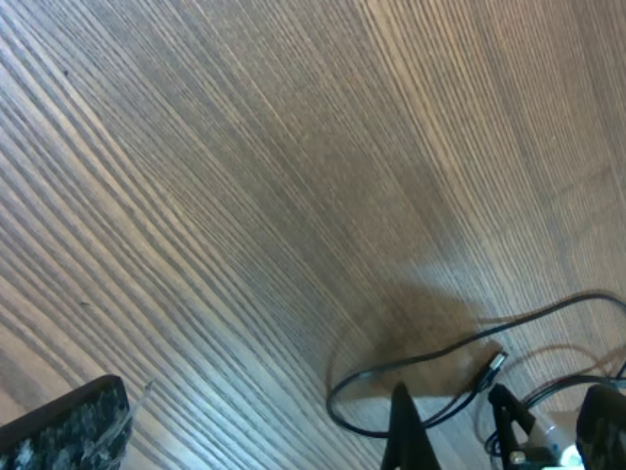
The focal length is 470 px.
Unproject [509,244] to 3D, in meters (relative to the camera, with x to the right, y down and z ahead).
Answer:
(0.122, 0.006, 0.282)

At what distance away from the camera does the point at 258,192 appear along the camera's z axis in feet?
0.784

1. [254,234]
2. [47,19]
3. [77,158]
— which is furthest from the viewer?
[254,234]

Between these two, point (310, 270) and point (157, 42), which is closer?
point (157, 42)

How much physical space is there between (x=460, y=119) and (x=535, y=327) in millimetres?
167

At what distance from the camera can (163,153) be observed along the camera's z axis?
22.3cm

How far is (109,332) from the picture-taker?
25.8cm

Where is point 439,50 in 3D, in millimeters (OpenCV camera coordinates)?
(62, -90, 225)

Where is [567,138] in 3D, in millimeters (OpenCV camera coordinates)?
(147, -56, 258)

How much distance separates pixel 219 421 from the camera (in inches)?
11.75

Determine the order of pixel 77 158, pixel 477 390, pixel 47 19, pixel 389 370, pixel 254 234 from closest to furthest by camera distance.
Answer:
1. pixel 47 19
2. pixel 77 158
3. pixel 254 234
4. pixel 389 370
5. pixel 477 390

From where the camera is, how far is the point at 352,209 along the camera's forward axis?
0.252 metres

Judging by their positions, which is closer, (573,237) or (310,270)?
(310,270)

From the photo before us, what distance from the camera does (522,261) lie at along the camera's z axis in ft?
0.951

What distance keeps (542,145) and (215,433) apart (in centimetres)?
26.4

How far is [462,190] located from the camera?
0.852 feet

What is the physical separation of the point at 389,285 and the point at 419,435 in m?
0.089

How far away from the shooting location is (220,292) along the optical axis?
10.20 inches

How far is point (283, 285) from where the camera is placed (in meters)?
0.264

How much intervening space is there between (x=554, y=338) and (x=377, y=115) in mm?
218

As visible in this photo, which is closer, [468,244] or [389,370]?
[468,244]

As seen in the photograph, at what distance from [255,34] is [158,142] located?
0.065 m

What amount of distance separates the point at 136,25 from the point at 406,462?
0.812ft
